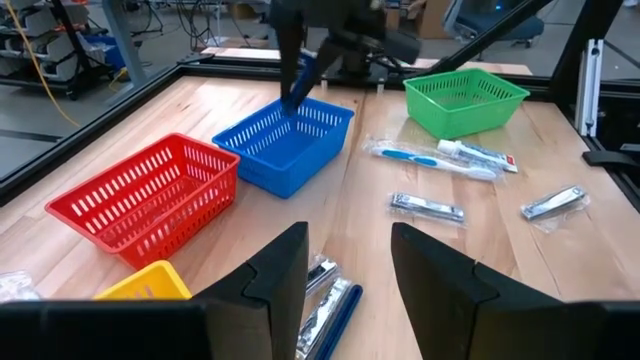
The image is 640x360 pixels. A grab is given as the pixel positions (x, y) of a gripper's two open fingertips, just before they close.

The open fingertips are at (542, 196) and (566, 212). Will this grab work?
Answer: Yes

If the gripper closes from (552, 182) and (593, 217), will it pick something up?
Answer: Yes

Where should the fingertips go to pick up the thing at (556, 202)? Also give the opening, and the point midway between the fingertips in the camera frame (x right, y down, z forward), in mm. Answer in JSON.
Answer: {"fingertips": [[544, 191], [574, 213]], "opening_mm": 38, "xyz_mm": [268, 22, 363]}

